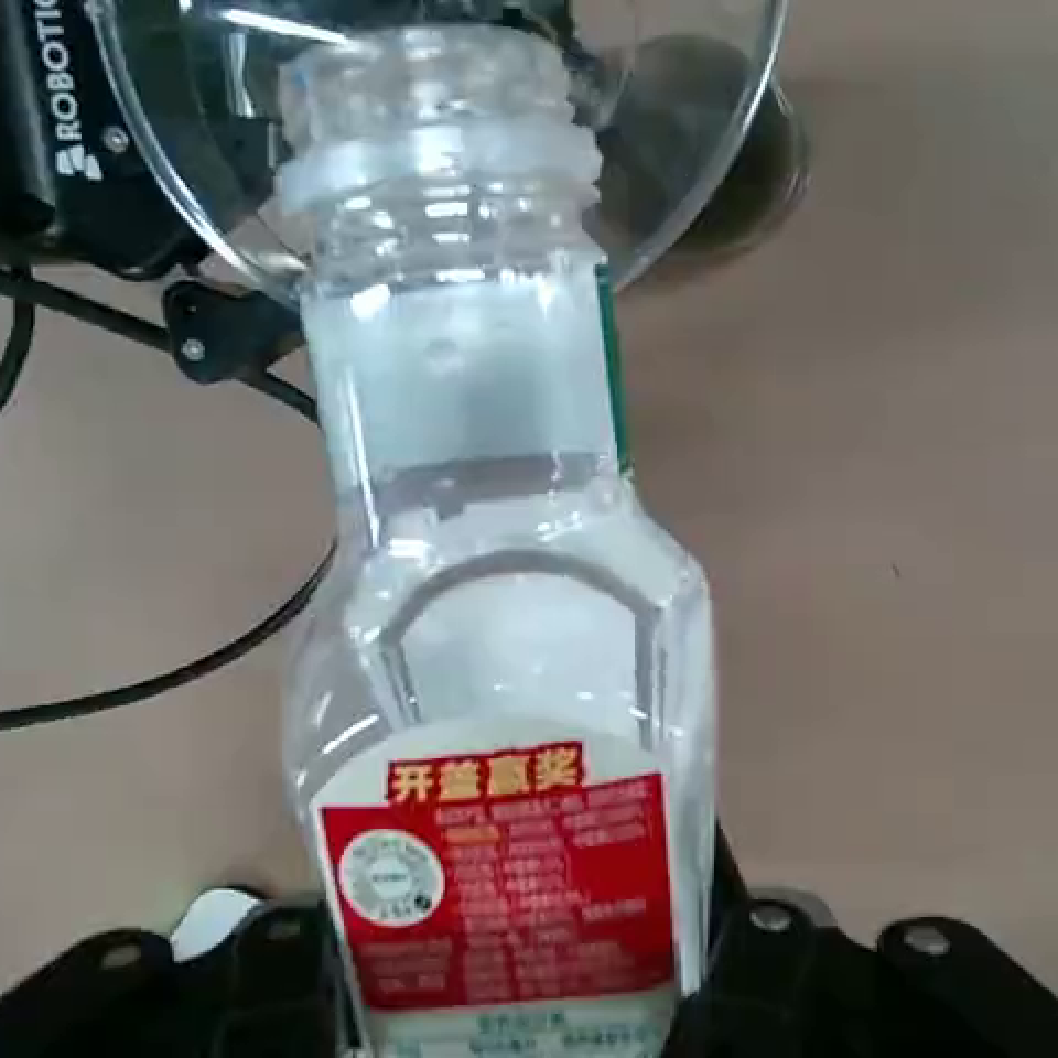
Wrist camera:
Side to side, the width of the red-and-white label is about 0.04 m.
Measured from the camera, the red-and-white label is 0.10 m away.
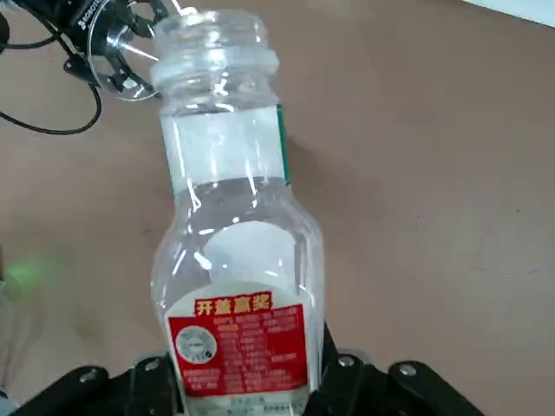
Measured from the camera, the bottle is 0.10 m away.
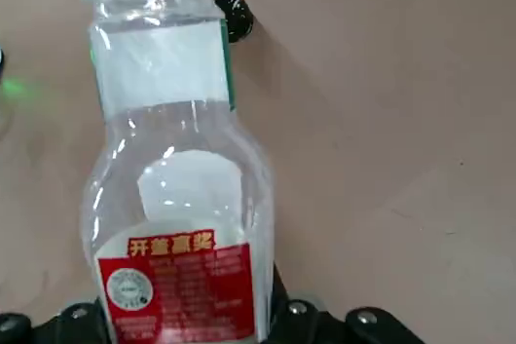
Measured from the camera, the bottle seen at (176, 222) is 0.10 m away.
